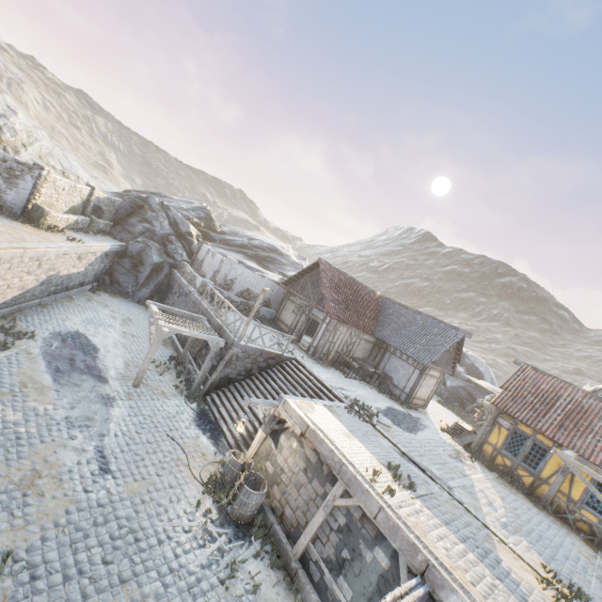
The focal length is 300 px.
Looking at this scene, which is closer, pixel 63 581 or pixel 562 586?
pixel 63 581

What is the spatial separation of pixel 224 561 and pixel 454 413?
23240mm

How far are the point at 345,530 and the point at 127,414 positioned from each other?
8629 mm

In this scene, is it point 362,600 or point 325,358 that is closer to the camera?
point 362,600

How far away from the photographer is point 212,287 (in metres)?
18.9

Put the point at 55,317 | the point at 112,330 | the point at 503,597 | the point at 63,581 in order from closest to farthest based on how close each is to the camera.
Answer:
the point at 63,581
the point at 503,597
the point at 55,317
the point at 112,330

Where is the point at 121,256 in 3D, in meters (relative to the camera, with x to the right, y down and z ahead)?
(-14.43, -3.60, 24.23)

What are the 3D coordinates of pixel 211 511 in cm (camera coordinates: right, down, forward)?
(-270, 633, 906)

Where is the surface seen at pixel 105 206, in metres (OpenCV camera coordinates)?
(-16.77, -8.12, 25.86)

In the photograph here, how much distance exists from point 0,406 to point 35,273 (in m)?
7.78

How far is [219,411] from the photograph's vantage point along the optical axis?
14141 millimetres

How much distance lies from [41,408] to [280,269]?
27714 mm

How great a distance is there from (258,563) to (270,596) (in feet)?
2.69

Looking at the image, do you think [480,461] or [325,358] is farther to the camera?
[325,358]

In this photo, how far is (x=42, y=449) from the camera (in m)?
8.46

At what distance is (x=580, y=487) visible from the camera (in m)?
13.3

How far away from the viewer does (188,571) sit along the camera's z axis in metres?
7.33

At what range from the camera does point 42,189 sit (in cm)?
1711

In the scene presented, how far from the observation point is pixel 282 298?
23453 mm

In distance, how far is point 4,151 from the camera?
783 inches

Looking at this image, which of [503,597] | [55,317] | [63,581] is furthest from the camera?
[55,317]

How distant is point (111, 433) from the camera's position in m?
10.2

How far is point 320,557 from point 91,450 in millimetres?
7416
